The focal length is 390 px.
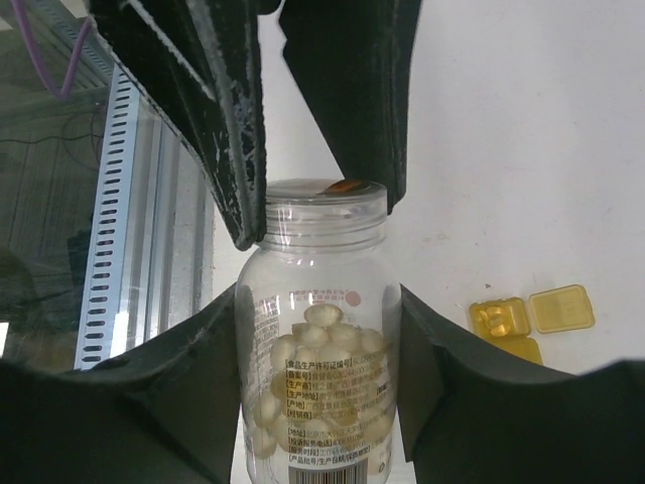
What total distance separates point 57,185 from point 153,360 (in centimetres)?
41.6

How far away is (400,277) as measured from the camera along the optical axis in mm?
323

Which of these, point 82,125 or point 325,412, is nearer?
point 325,412

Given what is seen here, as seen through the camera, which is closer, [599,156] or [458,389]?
[458,389]

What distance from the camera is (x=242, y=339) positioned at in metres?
0.113

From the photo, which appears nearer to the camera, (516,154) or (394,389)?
(394,389)

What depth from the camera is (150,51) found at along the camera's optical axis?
0.104 metres

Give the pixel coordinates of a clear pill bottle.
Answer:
(317,383)

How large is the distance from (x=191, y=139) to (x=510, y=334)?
0.263 meters

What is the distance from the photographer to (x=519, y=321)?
0.928 feet

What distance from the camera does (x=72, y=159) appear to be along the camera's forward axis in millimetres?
410

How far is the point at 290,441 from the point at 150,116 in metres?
0.396

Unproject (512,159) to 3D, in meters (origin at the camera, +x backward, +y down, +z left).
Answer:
(-0.339, -0.074, -0.164)

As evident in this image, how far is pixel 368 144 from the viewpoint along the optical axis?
110 mm

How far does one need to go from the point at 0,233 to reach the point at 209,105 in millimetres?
435

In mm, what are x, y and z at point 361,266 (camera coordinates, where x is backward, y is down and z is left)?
(-104, 6, -10)

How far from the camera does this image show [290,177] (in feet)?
1.186

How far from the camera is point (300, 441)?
106mm
